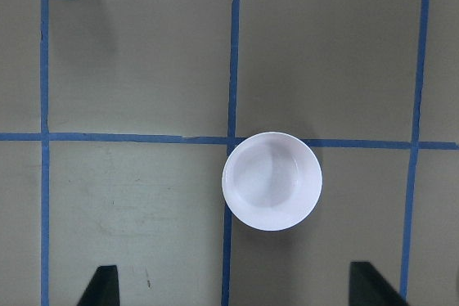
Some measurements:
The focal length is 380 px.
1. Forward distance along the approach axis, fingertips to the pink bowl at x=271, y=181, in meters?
0.334 meters.
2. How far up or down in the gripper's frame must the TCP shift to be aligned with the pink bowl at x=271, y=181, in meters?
0.040 meters down.
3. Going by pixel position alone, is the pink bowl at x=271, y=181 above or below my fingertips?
Above.
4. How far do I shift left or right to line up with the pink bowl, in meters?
0.076 meters to the right.
